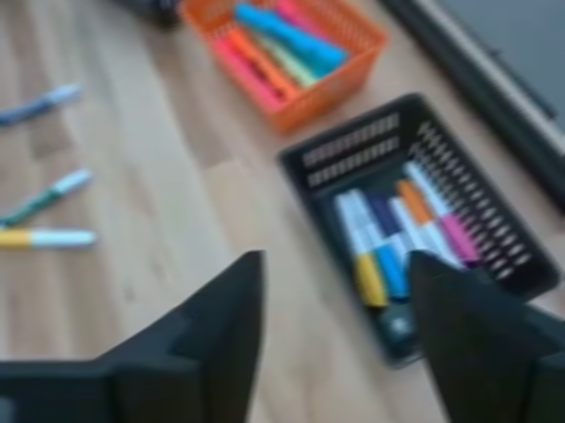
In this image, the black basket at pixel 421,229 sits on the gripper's right.
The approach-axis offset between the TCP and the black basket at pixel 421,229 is 18 centimeters.
